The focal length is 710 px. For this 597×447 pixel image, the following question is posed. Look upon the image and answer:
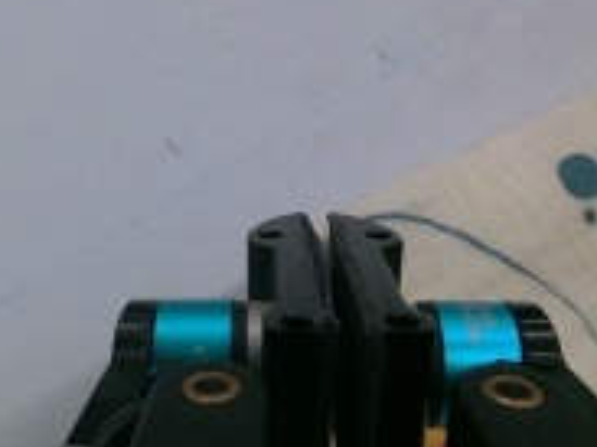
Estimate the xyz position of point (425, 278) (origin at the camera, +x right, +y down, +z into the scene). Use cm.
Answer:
(2.5, 1.1, 14.1)

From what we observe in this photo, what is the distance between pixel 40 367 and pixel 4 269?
0.077 feet

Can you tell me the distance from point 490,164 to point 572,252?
28 mm

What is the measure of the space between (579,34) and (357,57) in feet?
0.222

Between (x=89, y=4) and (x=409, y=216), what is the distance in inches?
4.14

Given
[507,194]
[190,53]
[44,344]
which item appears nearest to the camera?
[44,344]

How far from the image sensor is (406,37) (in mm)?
199

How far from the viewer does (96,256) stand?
0.147 m

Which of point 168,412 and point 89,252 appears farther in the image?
point 89,252

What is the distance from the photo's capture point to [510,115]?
0.187 meters

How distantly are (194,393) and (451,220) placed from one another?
0.096m

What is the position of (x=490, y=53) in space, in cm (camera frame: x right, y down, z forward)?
(5.2, -4.6, 19.9)

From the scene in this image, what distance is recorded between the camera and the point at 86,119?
0.167 m

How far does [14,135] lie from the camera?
16.1cm

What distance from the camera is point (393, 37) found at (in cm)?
19.8

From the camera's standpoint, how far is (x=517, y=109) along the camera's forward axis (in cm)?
18.9

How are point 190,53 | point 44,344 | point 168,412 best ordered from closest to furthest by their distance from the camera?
1. point 168,412
2. point 44,344
3. point 190,53

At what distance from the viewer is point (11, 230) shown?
147 millimetres

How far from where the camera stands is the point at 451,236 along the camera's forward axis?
0.149m

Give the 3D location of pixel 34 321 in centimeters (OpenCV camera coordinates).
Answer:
(-5.2, 1.9, 13.7)

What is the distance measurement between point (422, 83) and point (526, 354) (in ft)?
0.397

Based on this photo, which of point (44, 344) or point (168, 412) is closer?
point (168, 412)

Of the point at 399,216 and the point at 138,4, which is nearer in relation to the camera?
the point at 399,216
